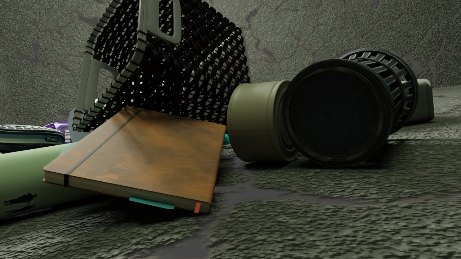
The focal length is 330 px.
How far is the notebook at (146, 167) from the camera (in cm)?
41.1
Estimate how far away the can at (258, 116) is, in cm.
51.7
